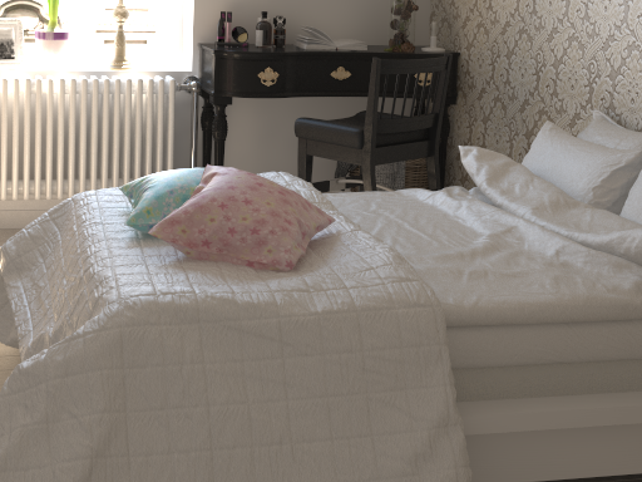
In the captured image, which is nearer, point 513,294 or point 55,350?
point 55,350

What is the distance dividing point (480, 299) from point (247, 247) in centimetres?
53

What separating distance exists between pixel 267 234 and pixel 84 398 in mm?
602

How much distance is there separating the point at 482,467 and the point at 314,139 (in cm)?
201

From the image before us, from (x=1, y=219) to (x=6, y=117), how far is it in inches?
19.3

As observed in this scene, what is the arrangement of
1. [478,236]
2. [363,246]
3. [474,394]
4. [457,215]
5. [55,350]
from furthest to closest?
1. [457,215]
2. [478,236]
3. [363,246]
4. [474,394]
5. [55,350]

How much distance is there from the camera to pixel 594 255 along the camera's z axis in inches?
109

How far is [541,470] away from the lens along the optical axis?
2.56 metres

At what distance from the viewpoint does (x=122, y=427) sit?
2.19 m

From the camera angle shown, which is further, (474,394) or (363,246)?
(363,246)

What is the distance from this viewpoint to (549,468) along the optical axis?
8.40ft

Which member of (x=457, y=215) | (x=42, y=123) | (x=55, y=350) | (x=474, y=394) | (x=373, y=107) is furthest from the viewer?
(x=42, y=123)

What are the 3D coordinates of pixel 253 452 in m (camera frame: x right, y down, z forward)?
(-0.13, 0.40, 2.26)

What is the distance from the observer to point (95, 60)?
500cm

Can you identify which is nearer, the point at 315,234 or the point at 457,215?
the point at 315,234

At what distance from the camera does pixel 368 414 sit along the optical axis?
2326mm

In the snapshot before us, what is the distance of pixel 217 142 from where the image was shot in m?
4.66

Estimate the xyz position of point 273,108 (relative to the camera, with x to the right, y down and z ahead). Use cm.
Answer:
(-21, -60, 503)

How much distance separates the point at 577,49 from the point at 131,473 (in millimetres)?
2440

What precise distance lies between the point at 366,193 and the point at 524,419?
121 centimetres

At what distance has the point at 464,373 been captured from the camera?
250cm

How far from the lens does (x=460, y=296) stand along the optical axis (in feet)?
8.28

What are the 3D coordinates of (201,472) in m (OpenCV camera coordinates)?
(-0.23, 0.43, 2.21)
